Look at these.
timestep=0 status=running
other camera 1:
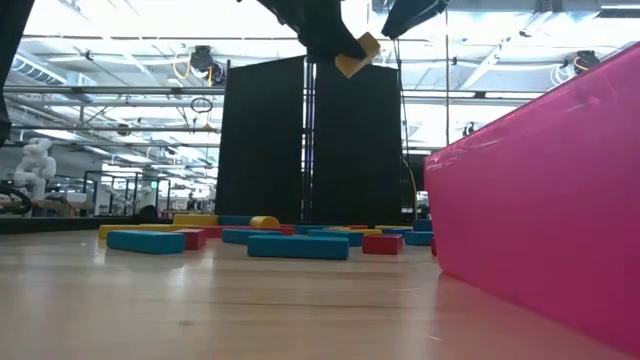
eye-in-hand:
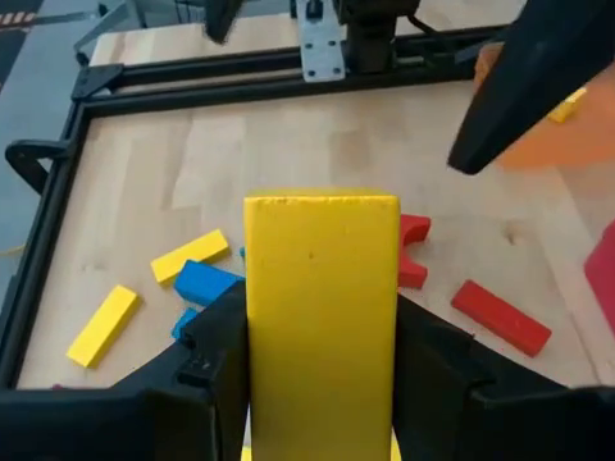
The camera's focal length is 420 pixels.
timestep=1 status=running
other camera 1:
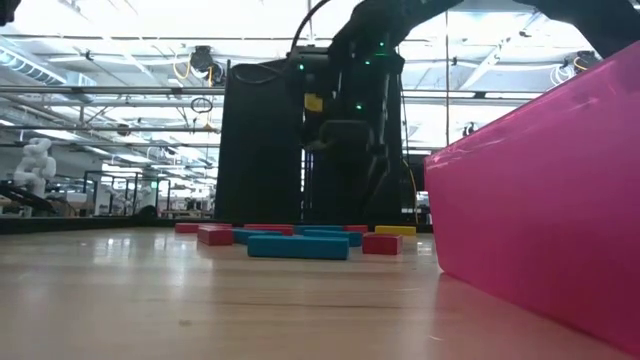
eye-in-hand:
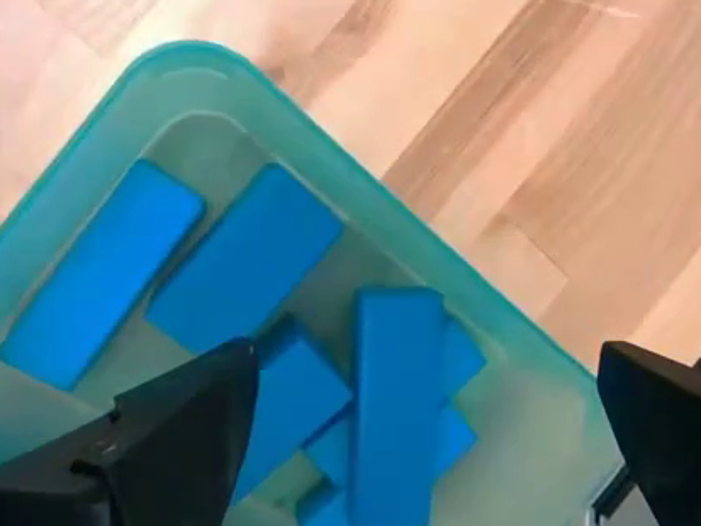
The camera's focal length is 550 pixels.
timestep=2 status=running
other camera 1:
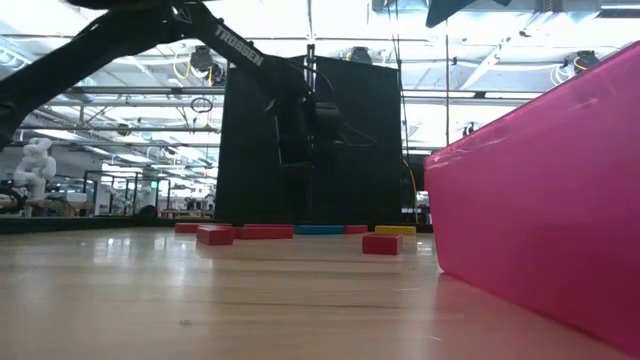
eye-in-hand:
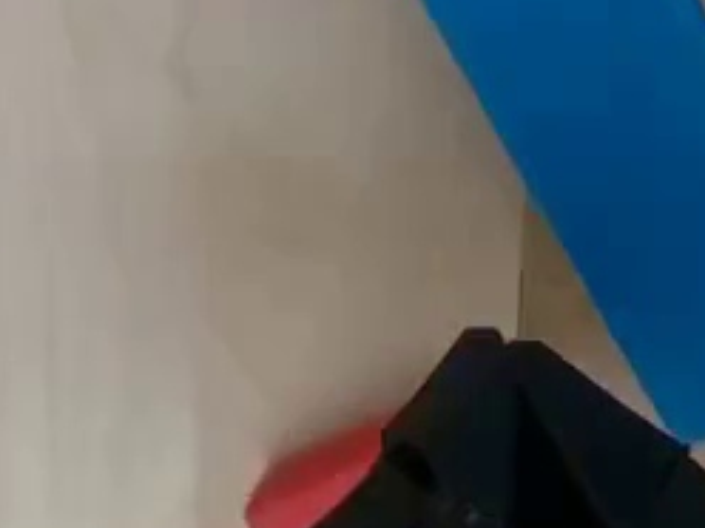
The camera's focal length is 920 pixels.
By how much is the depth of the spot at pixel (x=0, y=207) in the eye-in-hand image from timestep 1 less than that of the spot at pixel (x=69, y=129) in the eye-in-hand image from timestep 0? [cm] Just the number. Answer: 32
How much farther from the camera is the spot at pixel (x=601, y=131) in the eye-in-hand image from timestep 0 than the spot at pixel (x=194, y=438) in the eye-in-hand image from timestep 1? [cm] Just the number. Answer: 33
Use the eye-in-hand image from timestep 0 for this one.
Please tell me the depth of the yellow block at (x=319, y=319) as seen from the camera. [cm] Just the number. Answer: 8
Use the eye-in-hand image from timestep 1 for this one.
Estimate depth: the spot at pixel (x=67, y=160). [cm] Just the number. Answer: 12
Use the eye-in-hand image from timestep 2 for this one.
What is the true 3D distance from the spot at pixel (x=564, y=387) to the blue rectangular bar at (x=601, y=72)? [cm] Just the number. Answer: 4
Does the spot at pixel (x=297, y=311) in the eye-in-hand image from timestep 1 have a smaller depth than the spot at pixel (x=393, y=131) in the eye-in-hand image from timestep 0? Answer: yes
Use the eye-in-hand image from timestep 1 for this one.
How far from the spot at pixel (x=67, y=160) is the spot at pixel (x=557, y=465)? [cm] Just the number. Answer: 19
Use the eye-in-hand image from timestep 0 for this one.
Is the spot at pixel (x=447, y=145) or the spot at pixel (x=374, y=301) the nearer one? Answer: spot at pixel (x=374, y=301)
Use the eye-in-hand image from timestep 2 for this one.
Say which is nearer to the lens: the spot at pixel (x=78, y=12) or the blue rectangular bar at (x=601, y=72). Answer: blue rectangular bar at (x=601, y=72)
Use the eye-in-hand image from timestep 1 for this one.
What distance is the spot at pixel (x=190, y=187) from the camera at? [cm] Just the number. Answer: 19
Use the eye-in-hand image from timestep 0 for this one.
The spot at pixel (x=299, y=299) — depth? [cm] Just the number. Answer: 8
